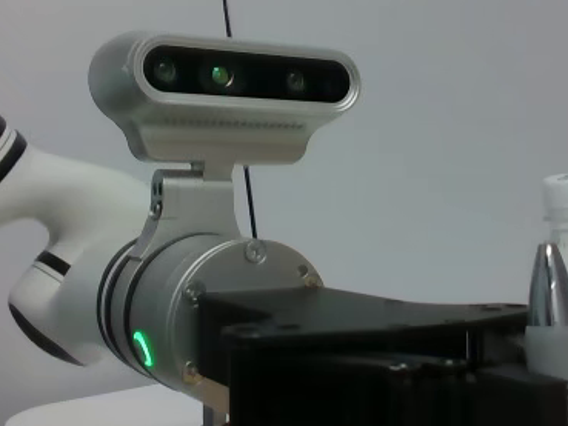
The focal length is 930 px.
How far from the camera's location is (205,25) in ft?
2.527

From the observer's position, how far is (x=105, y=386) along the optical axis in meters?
0.789

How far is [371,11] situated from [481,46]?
0.102 meters

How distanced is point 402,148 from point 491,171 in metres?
0.085

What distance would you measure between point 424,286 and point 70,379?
1.019 ft

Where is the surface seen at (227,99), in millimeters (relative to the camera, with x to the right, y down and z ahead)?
(-19, -38, 308)

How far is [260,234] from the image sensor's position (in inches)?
31.67

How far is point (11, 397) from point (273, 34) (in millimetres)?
365

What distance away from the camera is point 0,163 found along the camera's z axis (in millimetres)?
447

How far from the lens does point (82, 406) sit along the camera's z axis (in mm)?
751

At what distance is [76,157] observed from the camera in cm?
77.1

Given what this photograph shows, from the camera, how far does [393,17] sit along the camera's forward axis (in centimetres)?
78.8

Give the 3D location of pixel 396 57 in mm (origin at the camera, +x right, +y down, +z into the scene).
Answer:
(97, -134, 793)

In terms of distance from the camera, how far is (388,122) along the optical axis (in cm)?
80.1

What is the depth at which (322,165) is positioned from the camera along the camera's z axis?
2.627 feet

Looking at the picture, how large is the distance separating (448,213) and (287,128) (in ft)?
1.675

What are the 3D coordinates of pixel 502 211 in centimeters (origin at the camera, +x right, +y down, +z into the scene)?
(19.6, -0.1, 82.6)

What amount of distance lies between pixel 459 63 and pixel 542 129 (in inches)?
3.84
